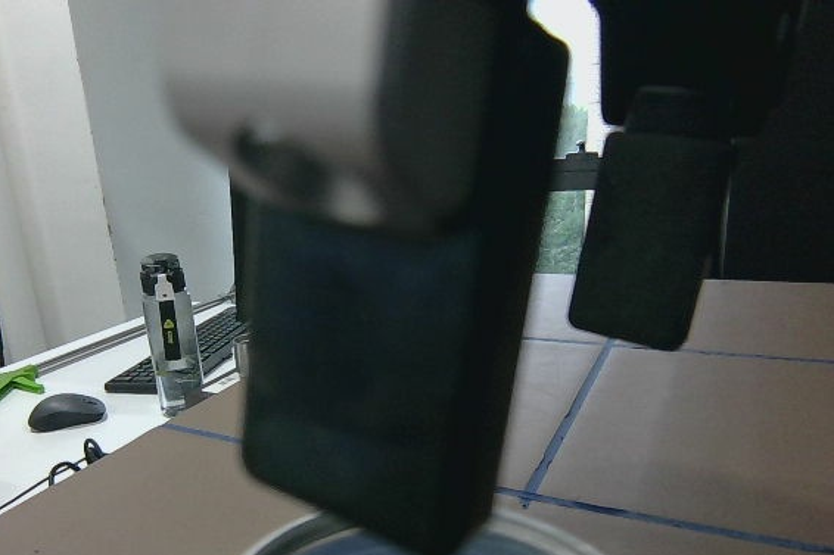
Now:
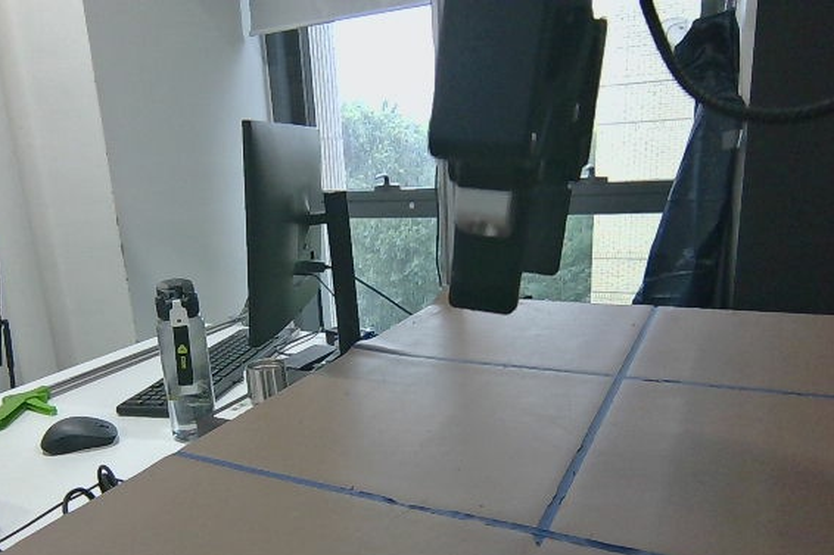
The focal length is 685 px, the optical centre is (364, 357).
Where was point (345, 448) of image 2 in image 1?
hidden
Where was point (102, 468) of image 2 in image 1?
[88, 442]
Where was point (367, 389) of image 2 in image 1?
hidden
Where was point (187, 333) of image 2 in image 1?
[173, 308]
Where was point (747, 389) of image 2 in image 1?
[736, 355]
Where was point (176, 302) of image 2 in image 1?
[161, 276]
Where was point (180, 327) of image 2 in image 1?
[166, 302]
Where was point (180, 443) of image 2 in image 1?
[168, 418]
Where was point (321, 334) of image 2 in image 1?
hidden
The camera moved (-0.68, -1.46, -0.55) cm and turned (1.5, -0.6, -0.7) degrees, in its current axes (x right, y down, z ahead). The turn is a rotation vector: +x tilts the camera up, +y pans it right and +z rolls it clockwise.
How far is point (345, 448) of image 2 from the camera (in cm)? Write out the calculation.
Match in image 1: hidden, so can't triangulate
Estimated depth: about 73.4 cm
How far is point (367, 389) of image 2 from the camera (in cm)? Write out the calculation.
Match in image 1: hidden, so can't triangulate
Estimated depth: about 91.0 cm
